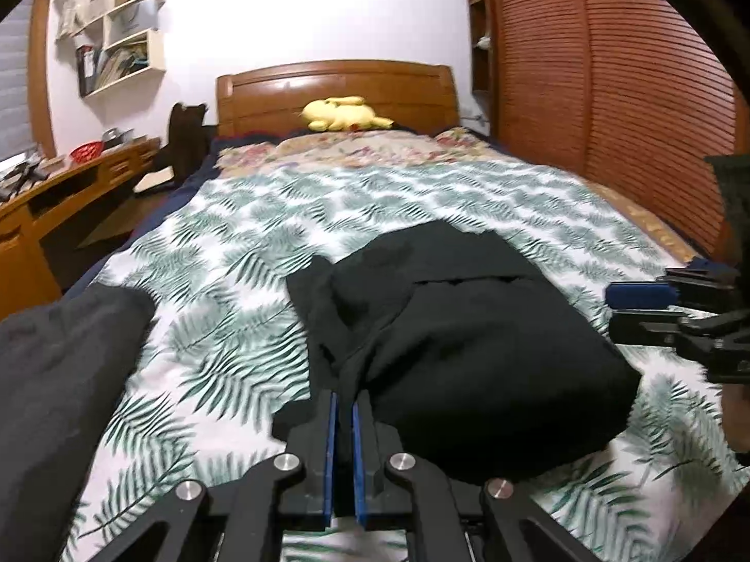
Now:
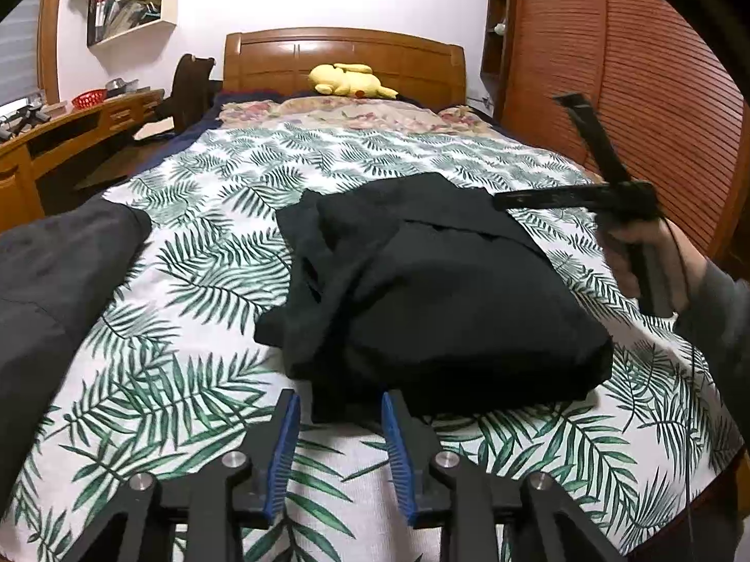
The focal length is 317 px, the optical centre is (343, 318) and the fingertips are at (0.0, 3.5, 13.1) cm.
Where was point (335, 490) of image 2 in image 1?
out of view
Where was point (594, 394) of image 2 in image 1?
[611, 449]
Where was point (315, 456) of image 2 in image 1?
[338, 559]
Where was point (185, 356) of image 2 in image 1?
[205, 458]
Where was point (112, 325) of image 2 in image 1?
[129, 419]
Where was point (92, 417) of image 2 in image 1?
[122, 522]
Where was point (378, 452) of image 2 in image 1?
[395, 552]
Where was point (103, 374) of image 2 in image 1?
[127, 477]
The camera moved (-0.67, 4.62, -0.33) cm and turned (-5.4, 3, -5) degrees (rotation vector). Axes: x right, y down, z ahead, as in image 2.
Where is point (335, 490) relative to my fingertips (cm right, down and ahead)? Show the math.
Same point in image 1: out of view, so can't triangulate
Depth: about 13.1 cm
Right of the camera: about -0.3 cm
Down from the camera: about 7.9 cm
From the fingertips = (right, down, depth) - fingertips = (-0.3, 7.9, 13.1) - (0.0, 3.5, 13.1) = (-0.3, 4.4, 0.0) cm
Between the fingers? no
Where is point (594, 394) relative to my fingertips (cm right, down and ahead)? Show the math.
Same point in image 1: (611, 449)
Lens distortion: too large to triangulate
Depth: about 18.8 cm
Right of the camera: about 20.0 cm
Down from the camera: about 6.1 cm
From the fingertips = (right, down, depth) - fingertips = (20.0, 6.1, 18.8) - (0.0, 3.5, 13.1) = (20.0, 2.6, 5.7) cm
Between the fingers? no
